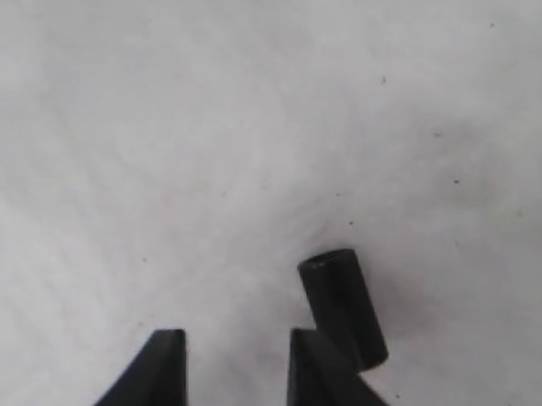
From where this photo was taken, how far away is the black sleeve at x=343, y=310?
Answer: approximately 17.5 cm
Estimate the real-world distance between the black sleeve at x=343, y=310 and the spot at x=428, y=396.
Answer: approximately 4.5 cm
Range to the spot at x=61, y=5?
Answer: approximately 17.9 cm
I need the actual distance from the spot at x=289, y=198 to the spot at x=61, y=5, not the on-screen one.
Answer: approximately 9.1 cm
